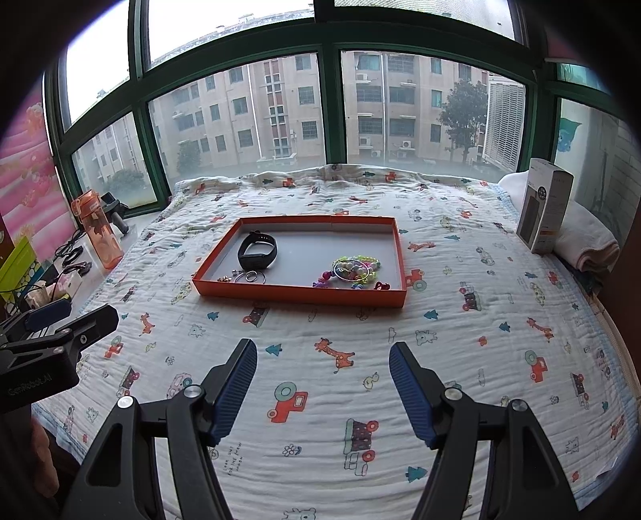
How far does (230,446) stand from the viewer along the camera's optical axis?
7.10 inches

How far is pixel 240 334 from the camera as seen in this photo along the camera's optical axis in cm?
28.8

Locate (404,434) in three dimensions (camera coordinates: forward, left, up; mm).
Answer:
(181, -74, -142)

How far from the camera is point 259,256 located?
369 millimetres

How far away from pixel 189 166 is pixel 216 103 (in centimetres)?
23.4

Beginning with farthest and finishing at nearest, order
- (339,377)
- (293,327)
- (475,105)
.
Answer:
1. (475,105)
2. (293,327)
3. (339,377)

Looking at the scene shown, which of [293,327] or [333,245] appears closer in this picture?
[293,327]

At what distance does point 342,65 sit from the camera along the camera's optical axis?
452 millimetres

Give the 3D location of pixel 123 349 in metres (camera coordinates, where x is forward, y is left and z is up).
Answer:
(0.267, 0.297, -0.109)

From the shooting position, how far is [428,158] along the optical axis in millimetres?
599

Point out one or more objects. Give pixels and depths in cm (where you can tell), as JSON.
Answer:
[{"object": "black wristband", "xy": [257, 250]}, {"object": "white carton", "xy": [544, 212]}, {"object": "orange tray", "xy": [301, 296], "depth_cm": 31.1}, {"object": "orange water bottle", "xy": [97, 229]}]

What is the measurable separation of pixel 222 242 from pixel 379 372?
1.102ft

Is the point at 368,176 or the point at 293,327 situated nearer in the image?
the point at 293,327

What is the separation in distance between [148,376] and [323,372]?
0.224m

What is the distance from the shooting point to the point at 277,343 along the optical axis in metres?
0.276

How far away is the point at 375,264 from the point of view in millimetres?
358

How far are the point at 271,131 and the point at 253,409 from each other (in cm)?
66.7

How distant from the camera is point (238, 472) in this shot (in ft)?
0.523
